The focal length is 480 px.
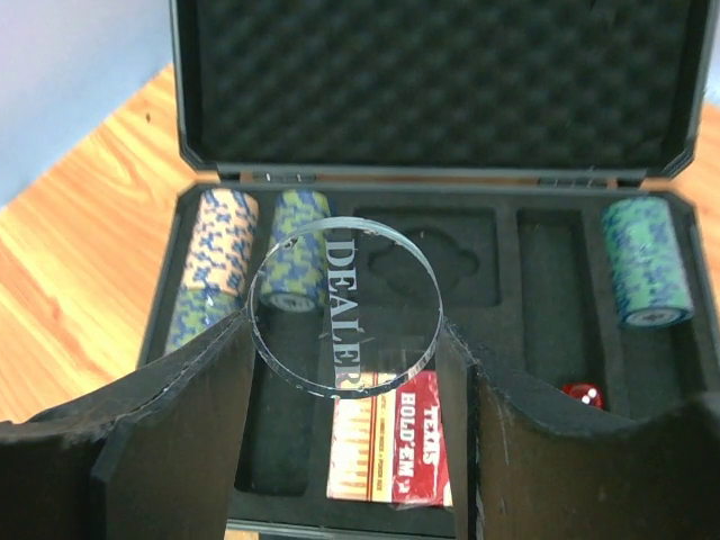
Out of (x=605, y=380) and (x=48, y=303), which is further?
(x=48, y=303)

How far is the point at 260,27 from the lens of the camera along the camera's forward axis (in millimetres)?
320

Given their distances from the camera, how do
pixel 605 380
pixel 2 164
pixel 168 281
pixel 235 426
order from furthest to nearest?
pixel 2 164 > pixel 168 281 > pixel 605 380 > pixel 235 426

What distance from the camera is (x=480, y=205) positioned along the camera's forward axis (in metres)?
0.306

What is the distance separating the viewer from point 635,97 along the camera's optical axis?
0.306 metres

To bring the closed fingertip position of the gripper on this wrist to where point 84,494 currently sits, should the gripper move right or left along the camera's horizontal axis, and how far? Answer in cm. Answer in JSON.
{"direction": "left", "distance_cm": 3.0}

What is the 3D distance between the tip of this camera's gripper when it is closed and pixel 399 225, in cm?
17.6

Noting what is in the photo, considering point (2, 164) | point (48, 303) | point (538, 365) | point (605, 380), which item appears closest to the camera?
point (605, 380)

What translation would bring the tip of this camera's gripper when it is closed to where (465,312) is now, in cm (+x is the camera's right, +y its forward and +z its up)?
(6.5, 12.9, -0.7)

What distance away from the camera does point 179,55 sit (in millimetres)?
311

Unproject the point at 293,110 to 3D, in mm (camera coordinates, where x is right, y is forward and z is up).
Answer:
(-45, 327, 108)

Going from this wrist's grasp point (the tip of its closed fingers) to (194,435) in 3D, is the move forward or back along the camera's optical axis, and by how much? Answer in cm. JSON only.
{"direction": "back", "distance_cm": 5.5}

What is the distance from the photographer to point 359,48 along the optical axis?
317 millimetres

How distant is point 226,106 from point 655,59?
0.916 ft

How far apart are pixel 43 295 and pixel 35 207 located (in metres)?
0.084

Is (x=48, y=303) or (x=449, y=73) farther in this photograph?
(x=48, y=303)

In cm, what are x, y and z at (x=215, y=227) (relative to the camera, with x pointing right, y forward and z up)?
(-8.9, 29.7, 2.6)

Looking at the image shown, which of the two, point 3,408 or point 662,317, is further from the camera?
point 3,408

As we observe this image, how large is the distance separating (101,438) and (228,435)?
0.187 feet

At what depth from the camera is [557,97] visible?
31.2cm

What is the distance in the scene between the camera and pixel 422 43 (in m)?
0.311

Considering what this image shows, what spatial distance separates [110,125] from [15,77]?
2.93 inches

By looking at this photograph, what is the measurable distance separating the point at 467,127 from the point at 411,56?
0.059 metres

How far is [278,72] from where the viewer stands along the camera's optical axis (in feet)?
1.064

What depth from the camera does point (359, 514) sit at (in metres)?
0.241

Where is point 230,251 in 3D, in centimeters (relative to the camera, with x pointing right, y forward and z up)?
(-7.9, 29.4, 1.1)

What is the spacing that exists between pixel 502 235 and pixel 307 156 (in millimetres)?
139
